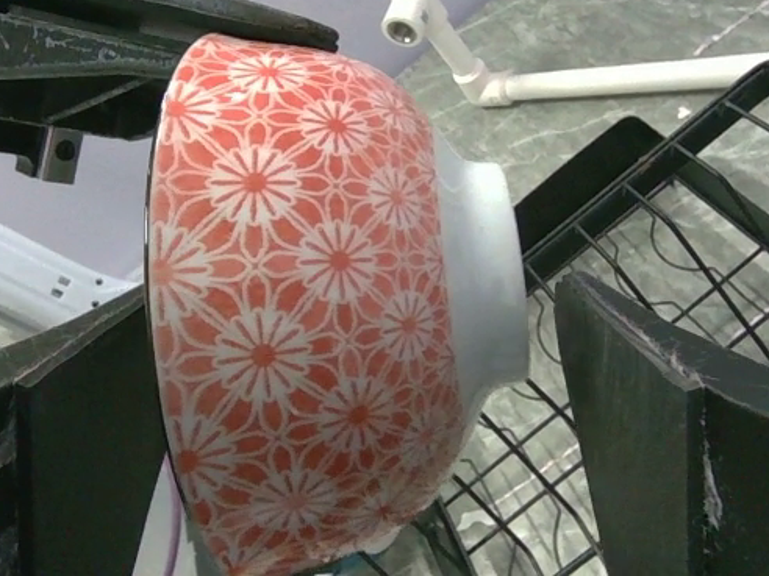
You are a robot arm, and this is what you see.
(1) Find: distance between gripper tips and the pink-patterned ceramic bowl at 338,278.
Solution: 4.6 cm.
